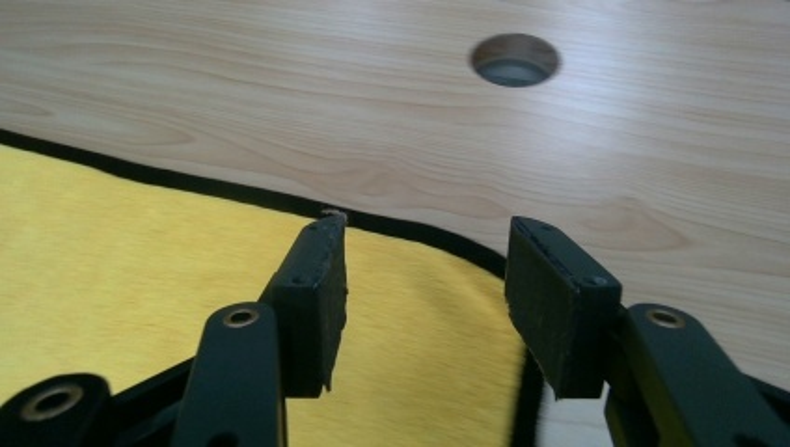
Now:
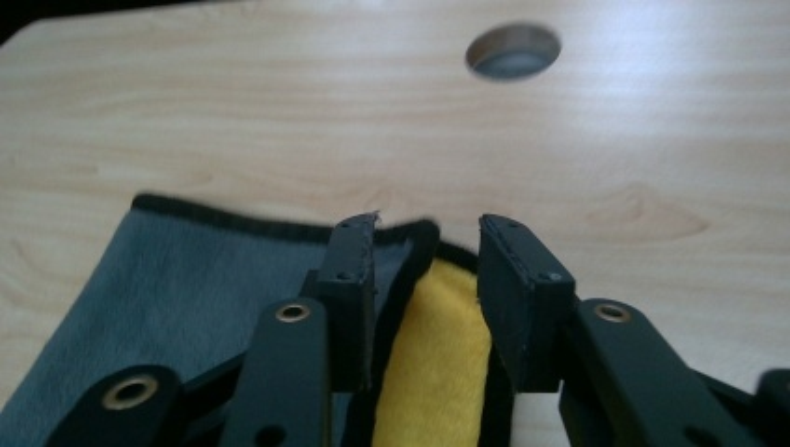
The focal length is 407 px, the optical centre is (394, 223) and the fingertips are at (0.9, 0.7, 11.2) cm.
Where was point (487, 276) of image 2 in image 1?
[518, 278]
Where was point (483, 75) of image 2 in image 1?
[484, 77]
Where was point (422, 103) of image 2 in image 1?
[423, 94]
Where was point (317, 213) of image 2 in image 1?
[311, 188]
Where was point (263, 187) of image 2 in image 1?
[250, 156]
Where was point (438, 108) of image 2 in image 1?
[440, 102]
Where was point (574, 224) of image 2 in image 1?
[570, 228]
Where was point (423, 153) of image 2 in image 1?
[424, 144]
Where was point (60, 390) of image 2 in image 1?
out of view
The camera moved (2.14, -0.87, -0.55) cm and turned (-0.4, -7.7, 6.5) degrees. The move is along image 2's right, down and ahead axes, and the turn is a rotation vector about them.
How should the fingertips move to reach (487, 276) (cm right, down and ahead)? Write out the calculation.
Same point in image 1: (518, 278)
Lens distortion: small
With the camera's turn undone = (518, 278) rotated by (0.4, 7.7, -6.5) degrees = (586, 260)
Disparity in x = 586 − 487 = 99 px
Pixels from centre = 586 − 394 = 192 px
Depth = (focal length × move right − pixels from centre × move ahead) / disparity = (407 × 2.14 − 192 × (-0.55)) / 99 = (870.98 − (-105.6)) / 99 = 976.58 / 99 = 9.9 cm
Right of the camera = (x − centre x) × depth / focal length = (487 − 394) × 9.9 / 407 = 2.3 cm
Down from the camera = (y − centre y) × depth / focal length = (276 − 223) × 9.9 / 407 = 1.3 cm
Offset = (right, down, depth) − fingertips = (2.3, 1.3, 9.9) − (0.9, 0.7, 11.2) = (1.4, 0.6, -1.3) cm
Between the fingers? yes
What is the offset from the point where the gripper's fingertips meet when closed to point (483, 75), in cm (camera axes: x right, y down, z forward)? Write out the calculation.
Same point in image 1: (484, 77)
Lens distortion: small
With the camera's turn undone = (484, 77) rotated by (0.4, 7.7, -6.5) degrees = (525, 55)
Disparity in x = 525 − 483 = 42 px
Pixels from centre = 525 − 394 = 131 px
Depth = (focal length × move right − pixels from centre × move ahead) / disparity = (407 × 2.14 − 131 × (-0.55)) / 42 = (870.98 − (-72.05)) / 42 = 943.03 / 42 = 22.5 cm
Right of the camera = (x − centre x) × depth / focal length = (483 − 394) × 22.5 / 407 = 4.9 cm
Down from the camera = (y − centre y) × depth / focal length = (75 − 223) × 22.5 / 407 = -8.2 cm
Offset = (right, down, depth) − fingertips = (4.9, -8.2, 22.5) − (0.9, 0.7, 11.2) = (4.0, -8.9, 11.3) cm
Between the fingers? no
